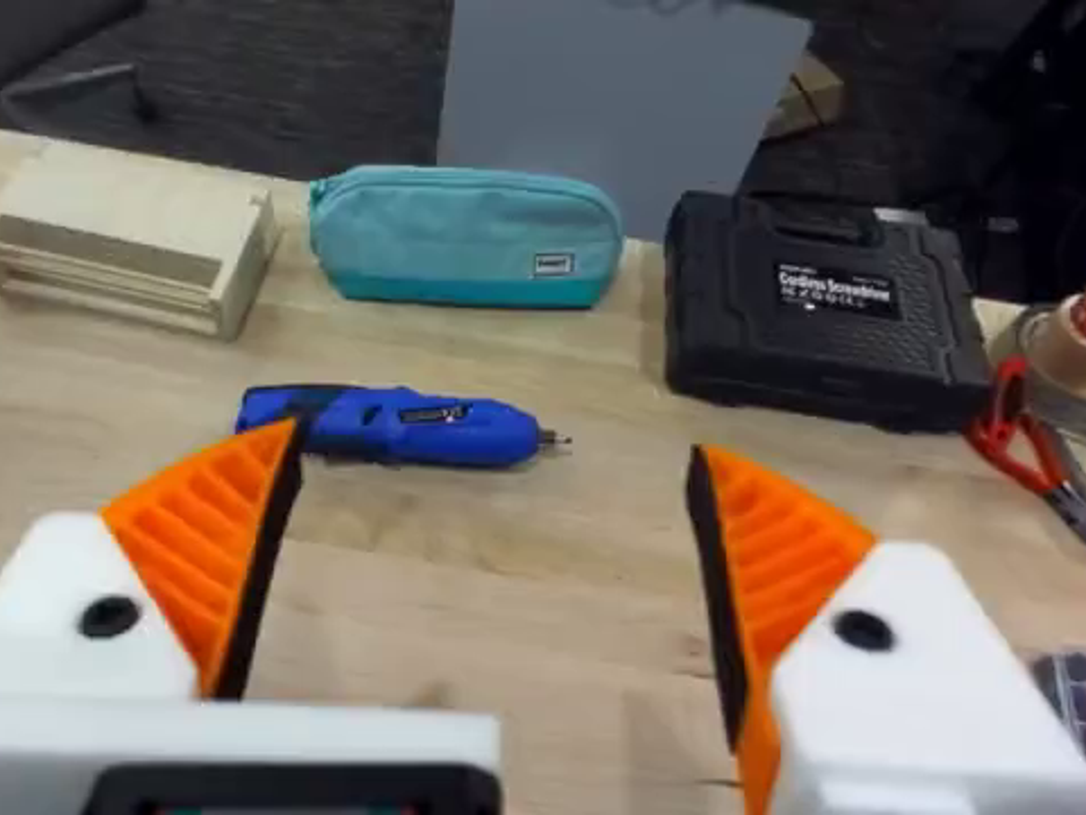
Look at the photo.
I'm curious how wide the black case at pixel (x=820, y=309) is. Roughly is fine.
around 157 mm
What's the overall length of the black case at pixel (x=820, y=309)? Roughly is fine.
around 222 mm
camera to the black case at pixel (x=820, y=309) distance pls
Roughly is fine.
around 597 mm
